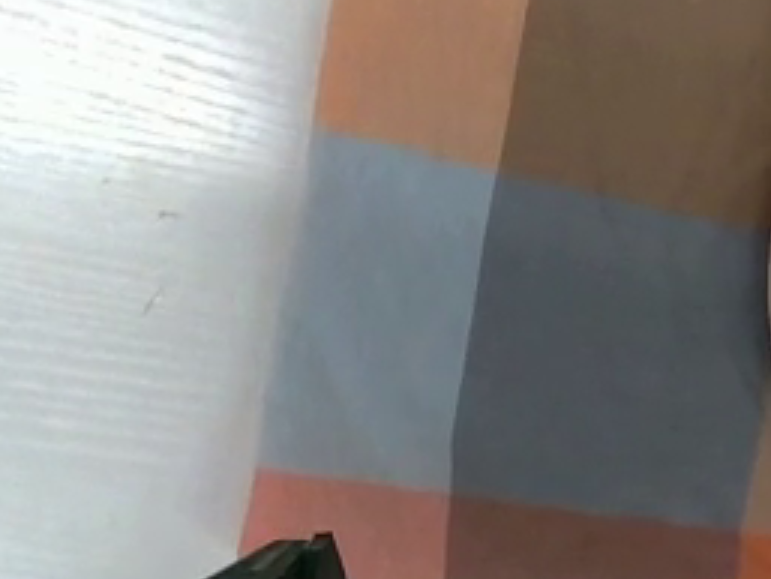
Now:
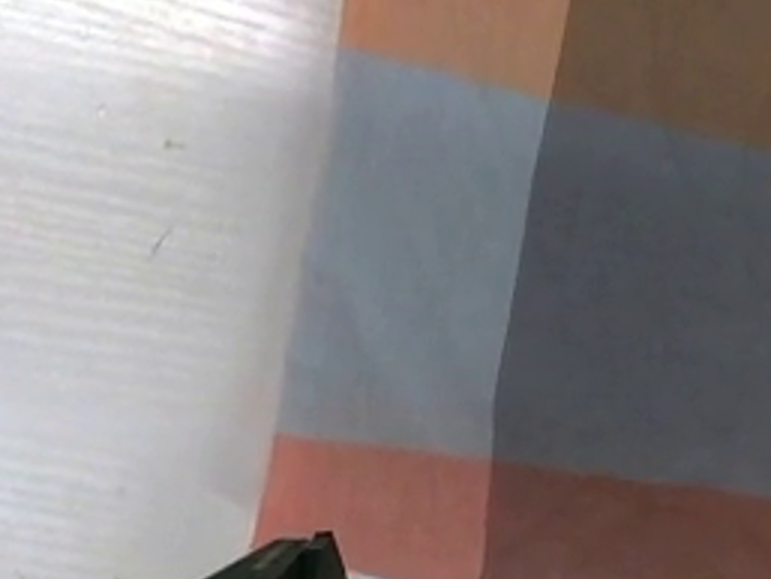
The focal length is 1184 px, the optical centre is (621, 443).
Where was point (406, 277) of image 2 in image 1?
[372, 328]
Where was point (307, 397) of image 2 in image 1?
[284, 436]
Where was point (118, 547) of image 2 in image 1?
out of view
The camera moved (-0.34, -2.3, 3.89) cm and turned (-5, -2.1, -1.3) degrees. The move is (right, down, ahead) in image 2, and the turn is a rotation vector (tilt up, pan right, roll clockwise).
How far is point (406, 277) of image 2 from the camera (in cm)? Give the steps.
Same point in image 1: (372, 328)
Lens distortion: small
Corrected for the turn = (372, 328) rotated by (5, 2.1, 1.3) degrees = (418, 219)
Parallax in y = 219 - 277 = -58 px
Pixels from centre = 219 - 443 = -224 px
Depth = (focal length * move down - pixels from centre * move ahead) / parallax = (1184 * (-2.3) - (-224) * 3.89) / (-58) = (-2723.2 - (-871.36)) / (-58) = -1851.84 / (-58) = 31.9 cm
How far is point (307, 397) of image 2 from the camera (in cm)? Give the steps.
Same point in image 1: (284, 436)
Lens distortion: small
Corrected for the turn = (284, 436) rotated by (5, 2.1, 1.3) degrees = (330, 326)
Parallax in y = 326 - 397 = -71 px
Pixels from centre = 326 - 443 = -117 px
Depth = (focal length * move down - pixels from centre * move ahead) / parallax = (1184 * (-2.3) - (-117) * 3.89) / (-71) = (-2723.2 - (-455.13)) / (-71) = -2268.07 / (-71) = 31.9 cm
